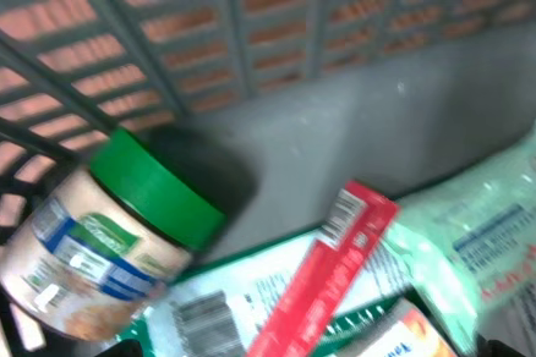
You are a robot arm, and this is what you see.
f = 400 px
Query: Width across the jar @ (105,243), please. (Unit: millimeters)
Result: Around 80 millimeters
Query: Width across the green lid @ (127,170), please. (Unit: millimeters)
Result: Around 22 millimeters
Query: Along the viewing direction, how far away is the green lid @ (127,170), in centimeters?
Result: Around 16.4 centimeters
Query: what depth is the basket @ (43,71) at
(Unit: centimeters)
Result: Around 14.1 centimeters
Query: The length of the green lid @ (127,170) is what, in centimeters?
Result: Around 6.0 centimeters
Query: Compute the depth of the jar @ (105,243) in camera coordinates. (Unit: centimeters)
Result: Around 16.1 centimeters
